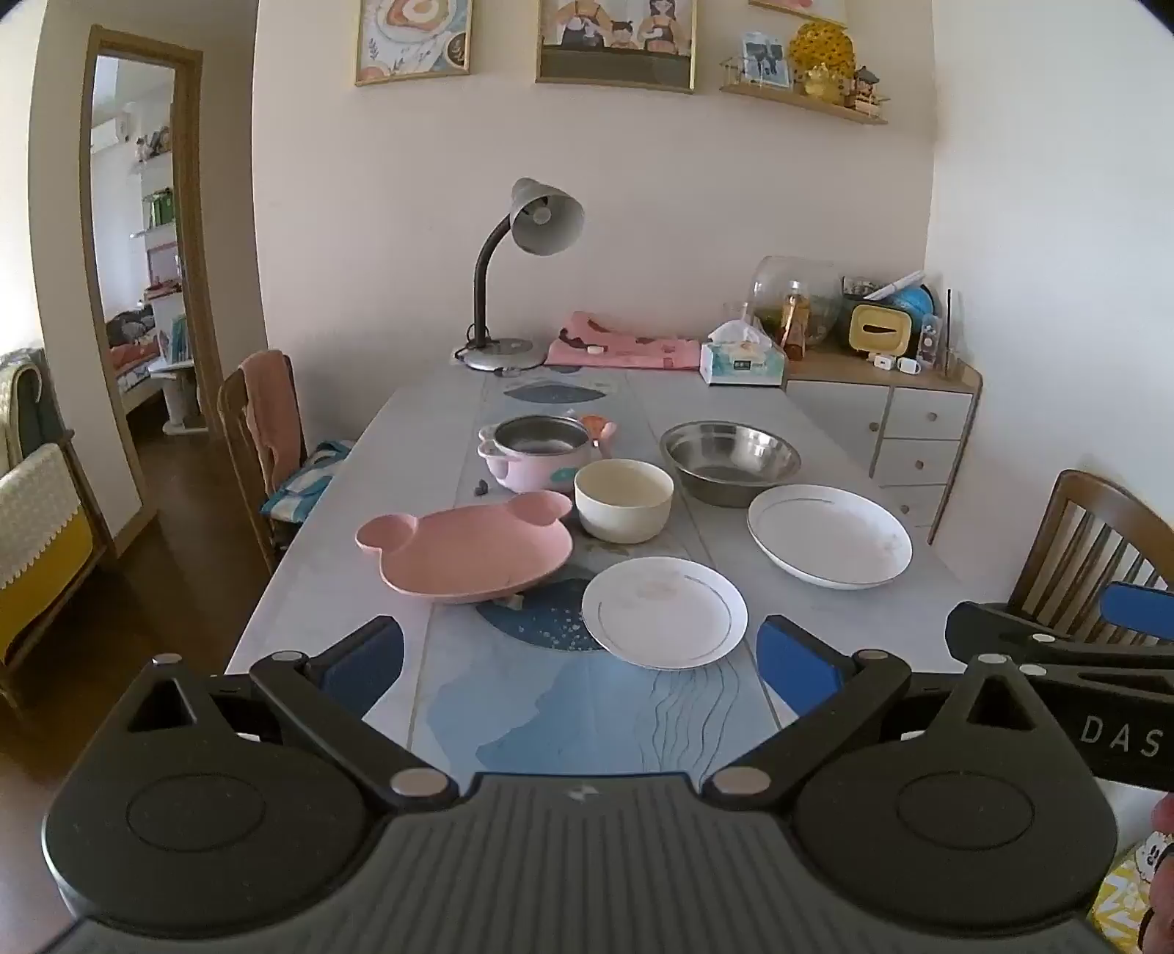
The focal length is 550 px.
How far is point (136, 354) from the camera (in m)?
2.66
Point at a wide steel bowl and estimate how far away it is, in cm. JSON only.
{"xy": [727, 461], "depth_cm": 75.6}
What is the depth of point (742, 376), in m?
1.06
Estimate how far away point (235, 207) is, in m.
2.04
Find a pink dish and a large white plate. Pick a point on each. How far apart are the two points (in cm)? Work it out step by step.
Pink dish: at (462, 555), depth ≈ 56.5 cm
Large white plate: at (654, 610), depth ≈ 51.0 cm
Difference across the image ≈ 19.9 cm
Depth difference = 56.5 - 51.0 = 5.5 cm
Total distance = √(difference across the image² + depth difference²) = √(19.9² + 5.5²) = 20.6 cm
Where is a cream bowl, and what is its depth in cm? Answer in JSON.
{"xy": [629, 514], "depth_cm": 57.1}
